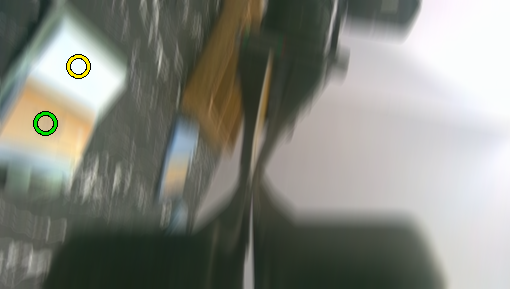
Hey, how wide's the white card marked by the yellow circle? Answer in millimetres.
59
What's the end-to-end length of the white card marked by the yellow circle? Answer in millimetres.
87
